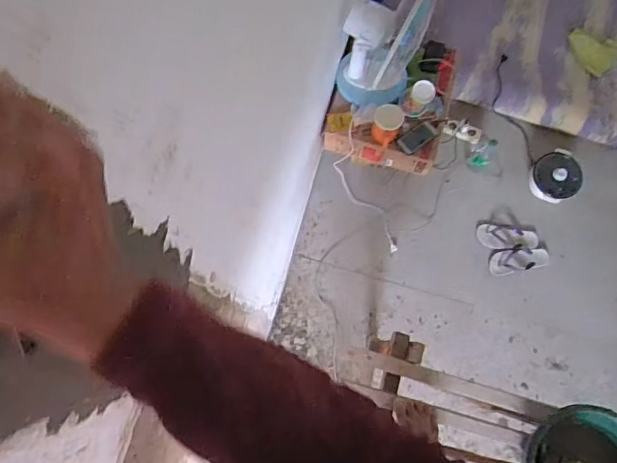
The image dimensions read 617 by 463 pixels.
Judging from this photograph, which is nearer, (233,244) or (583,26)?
(233,244)

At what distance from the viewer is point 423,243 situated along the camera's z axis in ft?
6.732

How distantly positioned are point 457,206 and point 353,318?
2.033 ft

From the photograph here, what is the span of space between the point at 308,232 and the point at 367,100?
0.628 meters

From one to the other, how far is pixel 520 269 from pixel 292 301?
934 millimetres

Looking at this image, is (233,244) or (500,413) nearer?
(233,244)

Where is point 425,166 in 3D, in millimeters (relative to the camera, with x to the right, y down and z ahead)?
(420, -235, 1795)

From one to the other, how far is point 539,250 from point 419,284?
0.534m

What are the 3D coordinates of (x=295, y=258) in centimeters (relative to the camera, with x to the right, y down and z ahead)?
(-5.5, 11.2, 209.5)

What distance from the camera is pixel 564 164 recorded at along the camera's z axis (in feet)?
6.114

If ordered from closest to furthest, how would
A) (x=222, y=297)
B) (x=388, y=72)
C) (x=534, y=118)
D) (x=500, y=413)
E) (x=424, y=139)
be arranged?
(x=222, y=297)
(x=500, y=413)
(x=388, y=72)
(x=424, y=139)
(x=534, y=118)

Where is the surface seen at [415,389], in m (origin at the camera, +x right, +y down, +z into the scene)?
(0.414, 0.608, 1.927)

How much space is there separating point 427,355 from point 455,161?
2.722 feet

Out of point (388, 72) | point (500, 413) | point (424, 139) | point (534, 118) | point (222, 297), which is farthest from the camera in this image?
point (534, 118)

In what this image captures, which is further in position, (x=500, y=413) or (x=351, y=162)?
(x=351, y=162)

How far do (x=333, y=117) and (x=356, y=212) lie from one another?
17.34 inches

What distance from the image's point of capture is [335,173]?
2.016 meters

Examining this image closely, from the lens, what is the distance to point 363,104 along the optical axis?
5.667 ft

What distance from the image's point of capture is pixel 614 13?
180.4 centimetres

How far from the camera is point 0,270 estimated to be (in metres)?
0.198

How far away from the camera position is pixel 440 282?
203.0 cm

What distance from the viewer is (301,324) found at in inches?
81.12

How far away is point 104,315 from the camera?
0.232 meters
